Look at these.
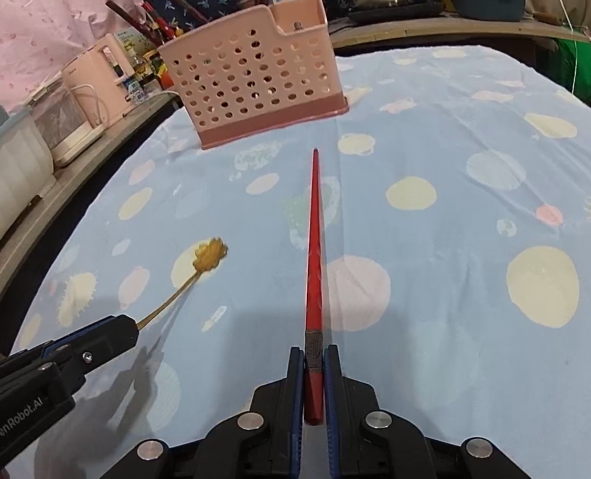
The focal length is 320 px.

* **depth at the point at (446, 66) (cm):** 39.6
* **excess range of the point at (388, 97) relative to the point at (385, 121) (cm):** 4.6
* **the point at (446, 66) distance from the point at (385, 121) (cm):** 22.3
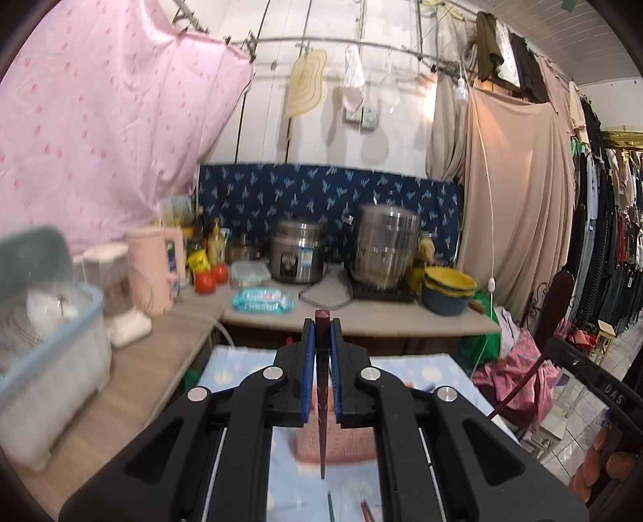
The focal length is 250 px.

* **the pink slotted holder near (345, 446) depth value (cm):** 30.3
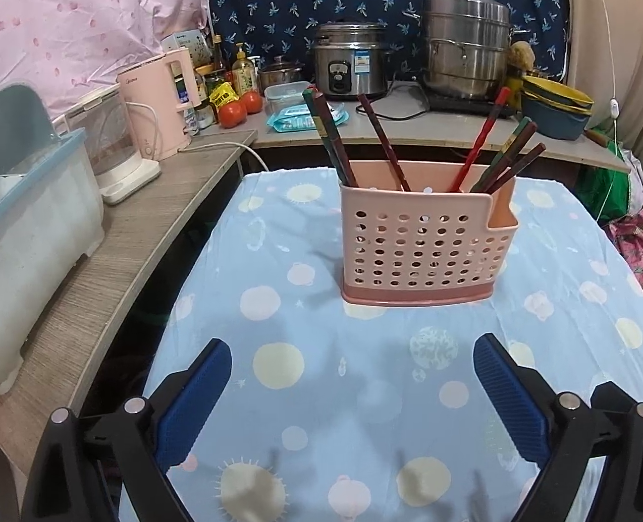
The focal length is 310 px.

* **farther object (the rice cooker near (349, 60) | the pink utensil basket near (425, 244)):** rice cooker
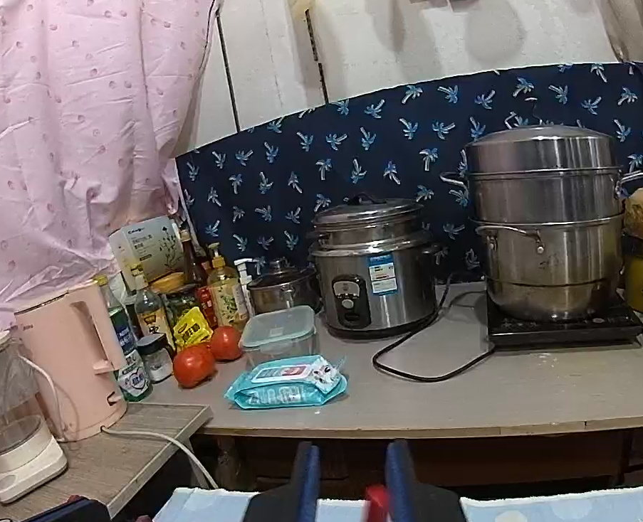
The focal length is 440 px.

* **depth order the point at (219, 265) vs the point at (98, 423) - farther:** point at (219, 265)
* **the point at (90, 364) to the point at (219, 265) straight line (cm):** 47.3
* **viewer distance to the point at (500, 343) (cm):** 70.0
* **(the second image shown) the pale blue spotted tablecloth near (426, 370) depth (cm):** 59.9
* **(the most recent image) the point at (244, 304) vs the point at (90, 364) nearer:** point at (90, 364)
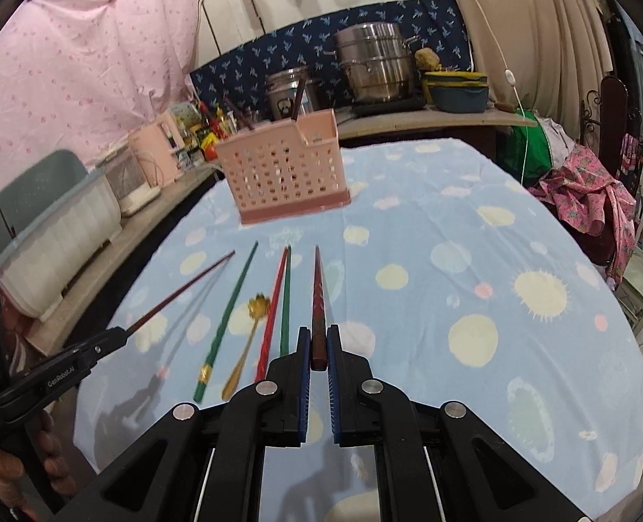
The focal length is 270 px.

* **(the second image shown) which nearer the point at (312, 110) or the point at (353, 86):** point at (353, 86)
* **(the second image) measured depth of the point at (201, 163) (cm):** 114.9
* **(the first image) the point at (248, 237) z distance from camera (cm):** 22.8
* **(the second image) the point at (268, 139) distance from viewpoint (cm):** 122.1
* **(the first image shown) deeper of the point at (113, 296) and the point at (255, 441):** point at (113, 296)
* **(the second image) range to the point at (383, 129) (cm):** 122.7
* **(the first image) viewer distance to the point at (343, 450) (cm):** 6.2
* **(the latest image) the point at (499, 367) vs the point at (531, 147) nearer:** point at (499, 367)
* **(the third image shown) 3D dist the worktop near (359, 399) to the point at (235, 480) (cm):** 14.0
